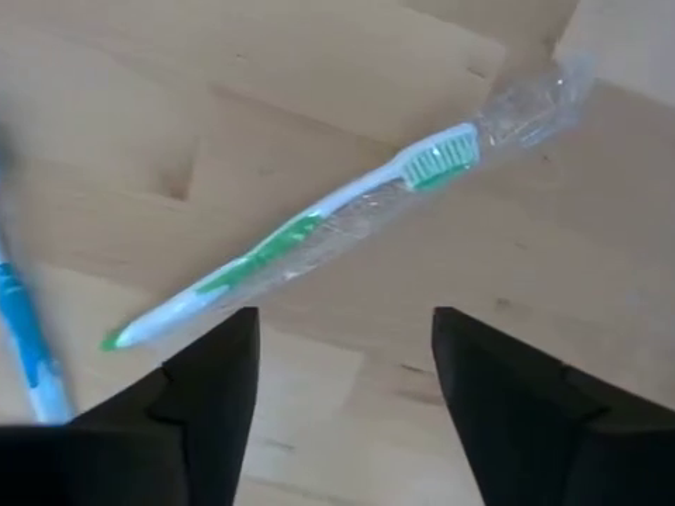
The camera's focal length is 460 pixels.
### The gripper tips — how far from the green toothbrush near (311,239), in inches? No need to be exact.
It measures 3 inches.

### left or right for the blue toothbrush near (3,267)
I'd say left.

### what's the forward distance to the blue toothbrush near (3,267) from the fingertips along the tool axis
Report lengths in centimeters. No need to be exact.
Still 8 centimeters.

